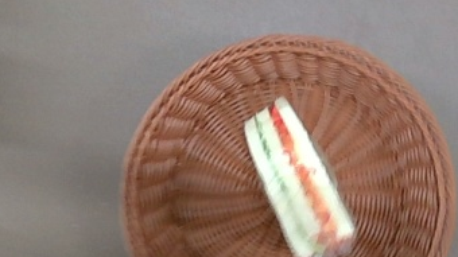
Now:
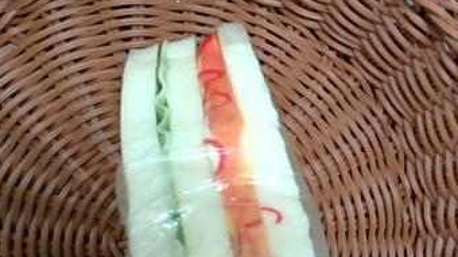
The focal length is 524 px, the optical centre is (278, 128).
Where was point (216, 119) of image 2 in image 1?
[284, 142]
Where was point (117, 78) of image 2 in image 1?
[242, 132]
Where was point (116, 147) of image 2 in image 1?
[252, 160]
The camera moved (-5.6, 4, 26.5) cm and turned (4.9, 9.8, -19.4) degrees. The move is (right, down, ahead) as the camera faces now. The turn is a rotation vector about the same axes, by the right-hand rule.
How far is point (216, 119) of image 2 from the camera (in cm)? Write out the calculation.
Match in image 1: (284, 142)
Lens distortion: small
Without the rotation = (284, 142) rotated by (-4.9, -9.8, 19.4) degrees = (182, 173)
Parallax in y = 173 - 119 = 54 px
Pixels from centre = 173 - 128 = 45 px
Depth = (focal length × move down - pixels from centre × move ahead) / parallax = (524 × 4 - 45 × 26.5) / 54 = (2096 - 1192.5) / 54 = 903.5 / 54 = 16.7 cm
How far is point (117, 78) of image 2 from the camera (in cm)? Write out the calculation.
Match in image 1: (242, 132)
Lens distortion: small
Without the rotation = (242, 132) rotated by (-4.9, -9.8, 19.4) degrees = (144, 149)
Parallax in y = 149 - 78 = 71 px
Pixels from centre = 149 - 128 = 21 px
Depth = (focal length × move down - pixels from centre × move ahead) / parallax = (524 × 4 - 21 × 26.5) / 71 = (2096 - 556.5) / 71 = 1539.5 / 71 = 21.7 cm
